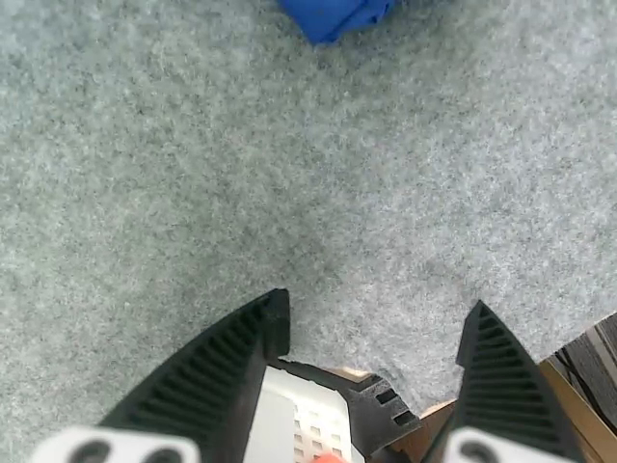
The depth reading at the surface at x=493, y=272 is 0.200 meters.
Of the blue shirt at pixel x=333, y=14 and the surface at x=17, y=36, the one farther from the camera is the surface at x=17, y=36.
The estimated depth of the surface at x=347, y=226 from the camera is 0.193 meters.
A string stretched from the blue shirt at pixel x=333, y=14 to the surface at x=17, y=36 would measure 0.125 meters.
